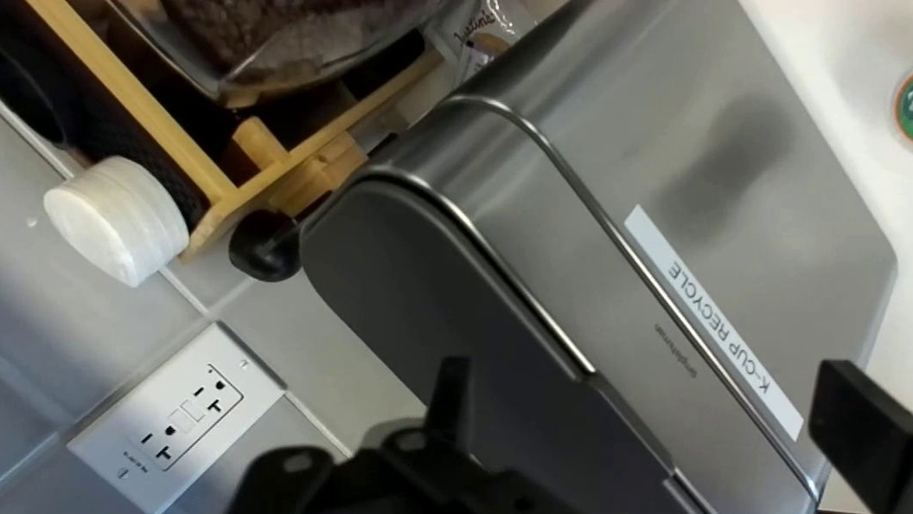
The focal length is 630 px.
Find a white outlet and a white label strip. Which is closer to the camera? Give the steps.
White outlet: at (161, 435), depth ≈ 40.8 cm
White label strip: at (756, 382), depth ≈ 25.8 cm
Depths: 25.8 < 40.8
Answer: white label strip
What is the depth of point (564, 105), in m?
0.229
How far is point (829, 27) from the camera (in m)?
0.298
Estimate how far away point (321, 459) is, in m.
0.107
